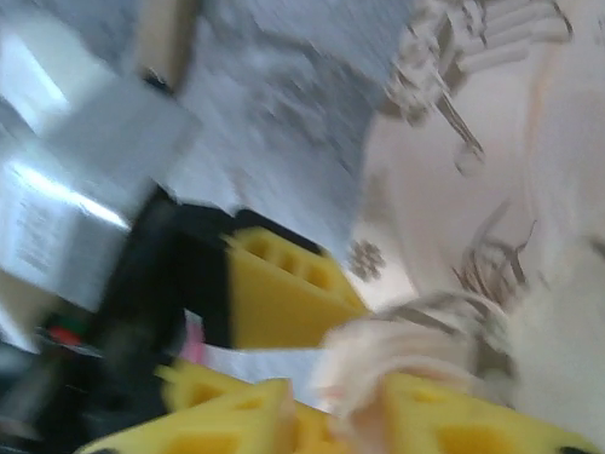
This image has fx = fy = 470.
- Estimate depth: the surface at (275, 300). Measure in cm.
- about 17.8 cm
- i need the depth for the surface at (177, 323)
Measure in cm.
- about 18.9 cm
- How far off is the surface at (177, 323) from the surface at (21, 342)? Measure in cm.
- about 5.8 cm
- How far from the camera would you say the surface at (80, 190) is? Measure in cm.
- about 9.6 cm
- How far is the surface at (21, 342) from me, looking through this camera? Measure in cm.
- about 14.1 cm
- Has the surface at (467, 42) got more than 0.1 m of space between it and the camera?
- yep
